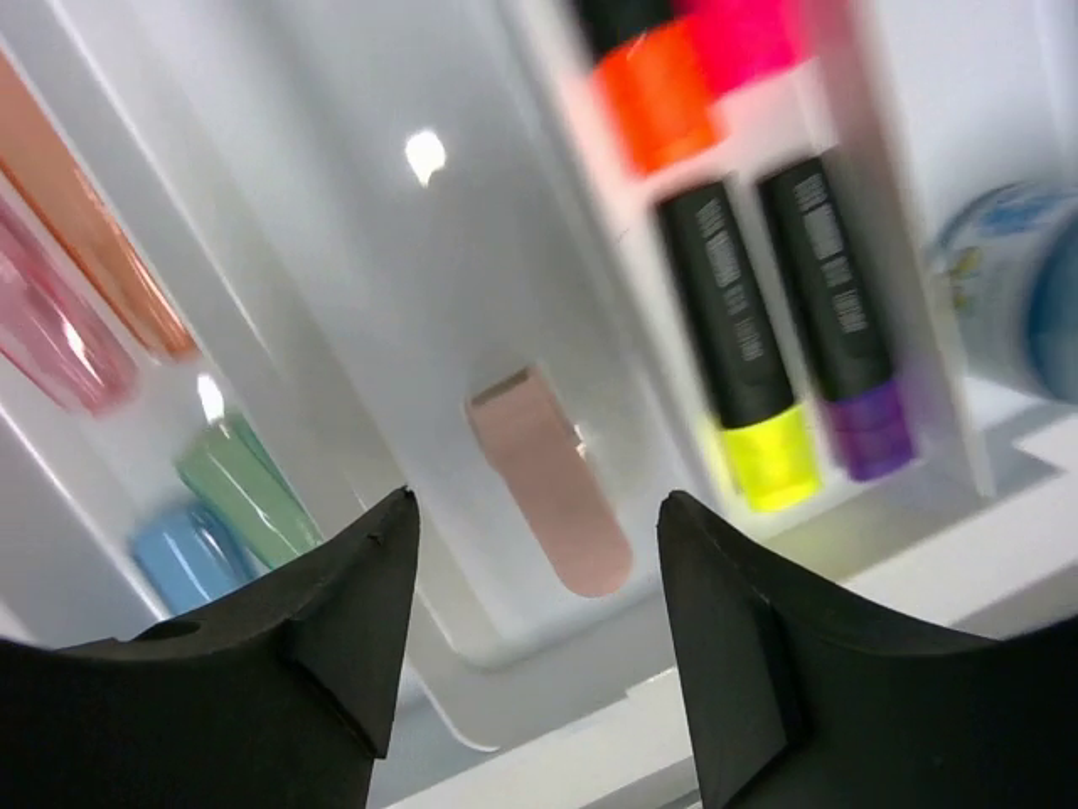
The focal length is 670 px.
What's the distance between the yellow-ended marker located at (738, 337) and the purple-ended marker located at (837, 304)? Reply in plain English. Roughly 3.3 cm.
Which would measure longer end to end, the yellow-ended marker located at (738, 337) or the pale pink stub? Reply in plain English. The yellow-ended marker is bigger in reality.
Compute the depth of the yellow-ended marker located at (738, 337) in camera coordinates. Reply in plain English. 19.7 cm or so.
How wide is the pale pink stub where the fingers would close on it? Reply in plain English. My estimate is 2.1 cm.
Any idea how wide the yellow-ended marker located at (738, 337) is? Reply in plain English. Around 2.3 cm, I'd say.
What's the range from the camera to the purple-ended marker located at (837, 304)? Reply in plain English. I'd estimate 19.9 cm.
